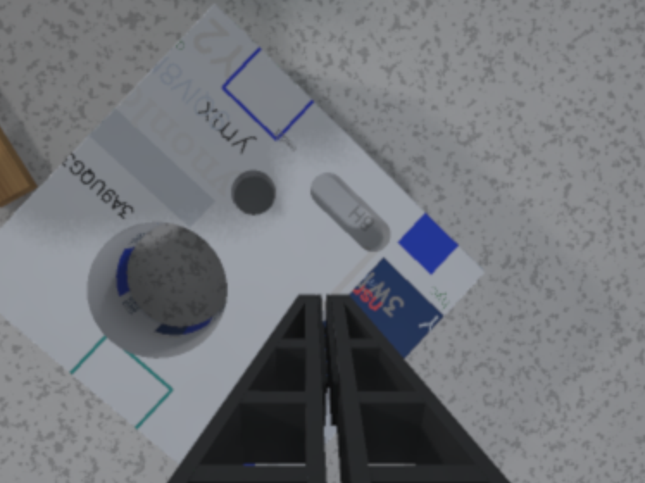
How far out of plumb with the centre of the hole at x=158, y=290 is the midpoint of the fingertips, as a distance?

4.7 centimetres

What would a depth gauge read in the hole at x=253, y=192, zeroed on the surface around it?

2.2 centimetres

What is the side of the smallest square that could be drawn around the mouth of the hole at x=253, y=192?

1.4 centimetres

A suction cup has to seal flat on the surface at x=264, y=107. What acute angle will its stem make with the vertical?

0 degrees

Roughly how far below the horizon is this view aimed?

82 degrees

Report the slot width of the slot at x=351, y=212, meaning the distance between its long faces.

1.1 centimetres

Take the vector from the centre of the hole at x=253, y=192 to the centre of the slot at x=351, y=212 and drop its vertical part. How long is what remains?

3.2 centimetres

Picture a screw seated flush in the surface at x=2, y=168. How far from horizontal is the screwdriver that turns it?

90 degrees

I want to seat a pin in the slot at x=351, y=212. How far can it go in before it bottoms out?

1.1 centimetres

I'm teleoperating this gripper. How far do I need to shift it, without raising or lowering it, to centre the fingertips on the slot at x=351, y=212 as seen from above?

2.9 centimetres

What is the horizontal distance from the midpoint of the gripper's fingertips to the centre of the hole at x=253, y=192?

3.5 centimetres

